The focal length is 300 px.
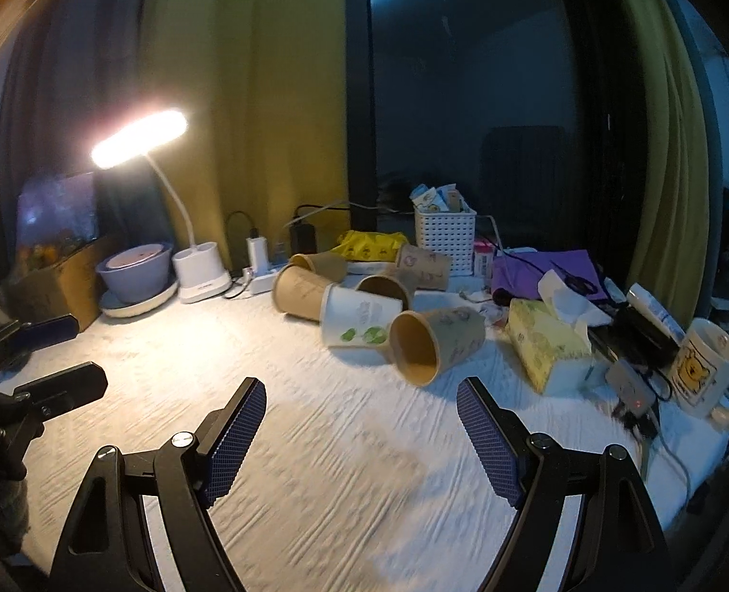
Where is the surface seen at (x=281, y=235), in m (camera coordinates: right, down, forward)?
(-0.152, -0.112, 0.523)

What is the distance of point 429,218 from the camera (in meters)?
0.466

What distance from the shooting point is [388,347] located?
0.318 metres

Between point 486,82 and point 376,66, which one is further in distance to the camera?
point 486,82

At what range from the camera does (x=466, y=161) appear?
0.645m

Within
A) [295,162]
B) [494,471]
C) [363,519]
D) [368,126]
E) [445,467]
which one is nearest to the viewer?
[494,471]

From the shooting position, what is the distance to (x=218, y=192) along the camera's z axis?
463 millimetres

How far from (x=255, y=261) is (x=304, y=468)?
371mm

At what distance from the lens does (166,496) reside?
0.152ft

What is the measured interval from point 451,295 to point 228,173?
0.440 meters

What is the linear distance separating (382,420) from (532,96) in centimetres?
96.3

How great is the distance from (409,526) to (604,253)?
3.329 feet

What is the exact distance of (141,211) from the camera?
45.3cm

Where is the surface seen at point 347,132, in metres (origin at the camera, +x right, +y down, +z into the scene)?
(-0.029, -0.286, 0.458)

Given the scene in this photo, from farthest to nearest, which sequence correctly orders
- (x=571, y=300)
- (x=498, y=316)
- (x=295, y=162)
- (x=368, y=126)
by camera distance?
1. (x=368, y=126)
2. (x=295, y=162)
3. (x=498, y=316)
4. (x=571, y=300)

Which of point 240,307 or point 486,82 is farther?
point 486,82

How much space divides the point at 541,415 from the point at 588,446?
0.058m

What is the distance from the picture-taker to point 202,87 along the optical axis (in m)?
0.349

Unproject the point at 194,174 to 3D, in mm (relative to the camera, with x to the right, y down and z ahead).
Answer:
(-296, -214, 423)

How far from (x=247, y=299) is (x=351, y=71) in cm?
47.7

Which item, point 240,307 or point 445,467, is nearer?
point 445,467

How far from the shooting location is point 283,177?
47.7 cm

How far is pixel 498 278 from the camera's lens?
43.4 cm
